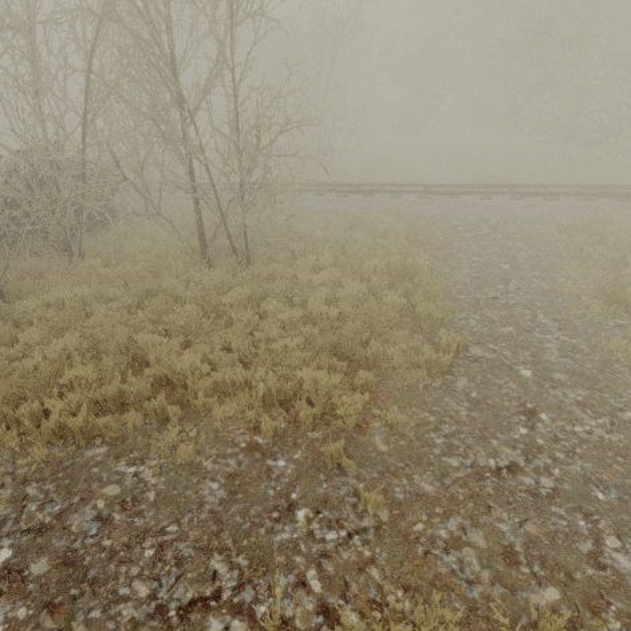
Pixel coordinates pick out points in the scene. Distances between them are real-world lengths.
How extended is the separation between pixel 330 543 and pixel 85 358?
16.3 feet

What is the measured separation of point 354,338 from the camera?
7.32m

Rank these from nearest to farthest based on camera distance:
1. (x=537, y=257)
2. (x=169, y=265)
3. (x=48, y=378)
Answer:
(x=48, y=378)
(x=169, y=265)
(x=537, y=257)

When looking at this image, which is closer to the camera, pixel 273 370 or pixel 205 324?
pixel 273 370

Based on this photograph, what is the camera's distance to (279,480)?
16.7ft

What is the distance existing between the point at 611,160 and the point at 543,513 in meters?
25.5

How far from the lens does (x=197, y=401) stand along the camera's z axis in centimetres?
594

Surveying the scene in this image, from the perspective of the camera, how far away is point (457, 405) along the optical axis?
6.30 m

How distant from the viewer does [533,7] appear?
21.4 metres

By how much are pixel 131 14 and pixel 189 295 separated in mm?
6137

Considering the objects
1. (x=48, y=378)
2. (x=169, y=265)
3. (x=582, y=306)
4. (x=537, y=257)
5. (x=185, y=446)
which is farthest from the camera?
(x=537, y=257)

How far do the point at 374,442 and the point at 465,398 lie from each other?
1.66 meters

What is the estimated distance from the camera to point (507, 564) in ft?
14.0

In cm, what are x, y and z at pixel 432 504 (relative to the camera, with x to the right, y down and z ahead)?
(120, 197, 483)

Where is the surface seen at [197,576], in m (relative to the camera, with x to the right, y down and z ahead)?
(-1.10, 2.39, 4.08)

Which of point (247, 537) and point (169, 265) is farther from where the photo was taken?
point (169, 265)

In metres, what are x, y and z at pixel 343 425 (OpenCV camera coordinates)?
(0.33, 1.39, 5.71)

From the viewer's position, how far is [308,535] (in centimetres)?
448

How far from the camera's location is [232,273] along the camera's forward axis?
10245mm

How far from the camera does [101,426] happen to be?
223 inches

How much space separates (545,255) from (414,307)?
549 centimetres

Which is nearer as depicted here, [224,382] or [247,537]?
[247,537]

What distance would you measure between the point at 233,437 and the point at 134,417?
4.62ft
